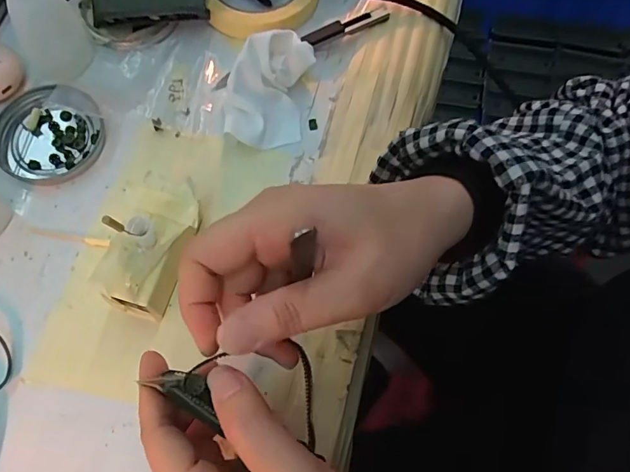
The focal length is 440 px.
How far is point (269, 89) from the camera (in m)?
0.290
